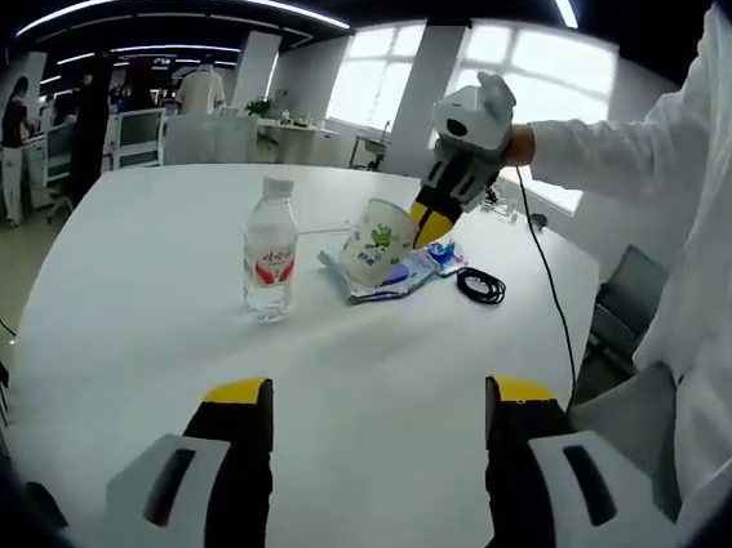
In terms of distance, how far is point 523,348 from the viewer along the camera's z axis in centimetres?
39.7

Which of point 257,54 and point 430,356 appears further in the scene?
point 257,54

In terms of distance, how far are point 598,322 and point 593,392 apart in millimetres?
542

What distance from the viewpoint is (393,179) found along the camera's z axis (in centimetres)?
128.0

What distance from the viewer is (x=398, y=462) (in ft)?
0.686

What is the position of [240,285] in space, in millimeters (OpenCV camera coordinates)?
(-181, 18, 364)

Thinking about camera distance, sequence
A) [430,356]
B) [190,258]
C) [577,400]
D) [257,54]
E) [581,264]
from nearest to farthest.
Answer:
[430,356]
[190,258]
[581,264]
[577,400]
[257,54]

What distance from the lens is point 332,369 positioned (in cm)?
29.0

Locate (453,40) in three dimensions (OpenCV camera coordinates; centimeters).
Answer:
(97.0, -267.1, 213.7)

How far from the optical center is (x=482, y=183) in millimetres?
256

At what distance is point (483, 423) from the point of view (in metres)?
0.260

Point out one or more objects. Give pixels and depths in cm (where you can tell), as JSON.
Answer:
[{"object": "white sleeve", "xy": [619, 155]}, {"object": "white table", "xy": [151, 290], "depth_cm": 29.1}, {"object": "paper cup", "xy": [380, 243], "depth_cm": 26.8}, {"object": "coiled black cable", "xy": [479, 285]}, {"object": "blue-and-white plastic wrapper", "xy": [413, 276], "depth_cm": 49.3}, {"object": "clear plastic water bottle", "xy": [270, 249]}]

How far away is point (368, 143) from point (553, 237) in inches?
93.34

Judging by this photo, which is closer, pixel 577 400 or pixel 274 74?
pixel 577 400

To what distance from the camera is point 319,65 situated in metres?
4.062

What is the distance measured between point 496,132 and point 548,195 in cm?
237.4

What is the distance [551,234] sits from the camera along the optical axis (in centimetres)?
141.7

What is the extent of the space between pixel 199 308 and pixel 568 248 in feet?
5.513
